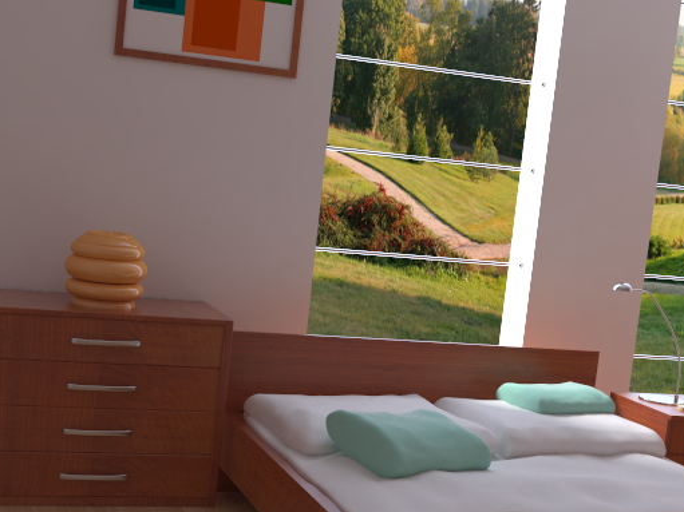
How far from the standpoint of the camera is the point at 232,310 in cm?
423

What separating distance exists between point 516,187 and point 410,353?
2.77 metres

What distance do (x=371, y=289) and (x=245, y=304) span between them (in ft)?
8.07

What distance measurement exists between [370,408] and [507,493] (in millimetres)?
705

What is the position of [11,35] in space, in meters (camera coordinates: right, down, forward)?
(-1.08, -0.72, 3.88)

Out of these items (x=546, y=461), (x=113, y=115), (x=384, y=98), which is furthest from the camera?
(x=384, y=98)

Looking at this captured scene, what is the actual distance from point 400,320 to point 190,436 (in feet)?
9.93

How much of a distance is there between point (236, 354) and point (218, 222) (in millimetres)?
495

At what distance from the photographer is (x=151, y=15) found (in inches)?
158

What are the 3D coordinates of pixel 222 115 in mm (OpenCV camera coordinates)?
(-416, -490, 4141)

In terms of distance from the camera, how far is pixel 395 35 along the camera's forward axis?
6.54m

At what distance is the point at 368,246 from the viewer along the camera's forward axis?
6627 millimetres

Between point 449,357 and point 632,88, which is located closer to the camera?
point 449,357

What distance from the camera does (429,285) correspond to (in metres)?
6.74

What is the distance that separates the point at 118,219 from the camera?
4.06 meters

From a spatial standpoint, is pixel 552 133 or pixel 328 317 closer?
pixel 552 133

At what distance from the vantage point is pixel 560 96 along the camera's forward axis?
4.58 m

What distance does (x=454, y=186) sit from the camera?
6709mm

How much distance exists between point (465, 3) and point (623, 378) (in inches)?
104

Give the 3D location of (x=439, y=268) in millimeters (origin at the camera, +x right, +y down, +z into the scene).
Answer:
(553, 69, 6739)

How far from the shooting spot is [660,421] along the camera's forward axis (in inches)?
162

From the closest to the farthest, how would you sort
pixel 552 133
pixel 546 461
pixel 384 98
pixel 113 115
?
pixel 546 461
pixel 113 115
pixel 552 133
pixel 384 98

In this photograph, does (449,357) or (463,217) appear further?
(463,217)
